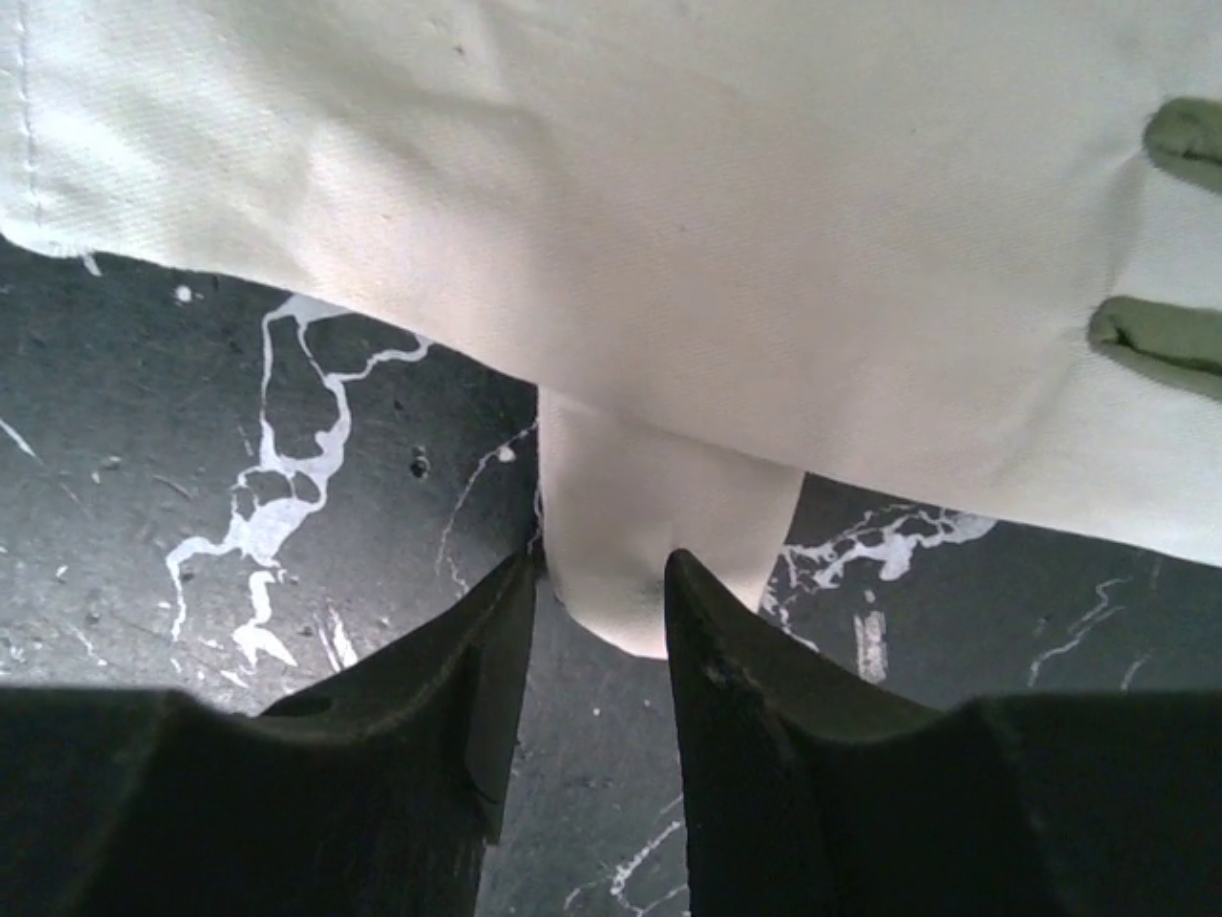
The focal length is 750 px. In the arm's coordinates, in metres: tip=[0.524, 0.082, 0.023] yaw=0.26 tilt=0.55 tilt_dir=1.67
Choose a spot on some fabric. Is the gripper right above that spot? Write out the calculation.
Fabric: pixel (821, 237)
Where the gripper would land: (599, 565)
Offset right in the picture ≈ 0.037 m
Offset up in the picture ≈ 0.063 m
Picture right, in the arm's axes = (cos(yaw), sin(yaw)) = (cos(0.26), sin(0.26)) = (0.966, 0.257)
Picture up, in the arm's axes = (-sin(yaw), cos(yaw)) = (-0.257, 0.966)
Move = offset right × picture right + offset up × picture up = 0.037 × (0.966, 0.257) + 0.063 × (-0.257, 0.966) = (0.020, 0.070) m
New position = tip + move = (0.524, 0.082) + (0.020, 0.070) = (0.544, 0.152) m
Distance to move = √(0.020² + 0.070²) = 0.073 m
Lined up (within 0.02 m)? 0.073 ≥ 0.02, so no
